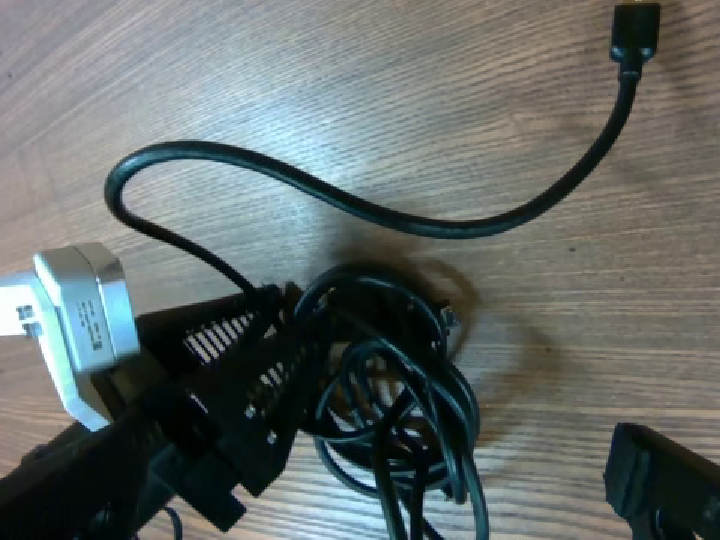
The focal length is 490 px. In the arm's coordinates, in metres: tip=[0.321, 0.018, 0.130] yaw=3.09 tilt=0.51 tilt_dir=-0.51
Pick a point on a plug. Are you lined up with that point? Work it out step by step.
Plug: at (632, 50)
Spot straight below the gripper: (529, 288)
Offset right in the image ≈ 0.034 m
Offset up in the image ≈ 0.094 m
Image right, in the arm's axes = (cos(yaw), sin(yaw)) = (cos(3.09), sin(3.09)) = (-0.999, 0.052)
Image up, in the arm's axes = (-sin(yaw), cos(yaw)) = (-0.052, -0.999)
Move = offset right · image right + offset up · image up = 0.034 · (-0.999, 0.052) + 0.094 · (-0.052, -0.999) = (-0.039, -0.092) m
Target = tip + move = (0.321, 0.018) + (-0.039, -0.092) = (0.282, -0.074) m
Length of the move = √((-0.039)² + (-0.092)²) = 0.100 m
Lined up (within 0.02 m)? 0.100 ≥ 0.02, so no
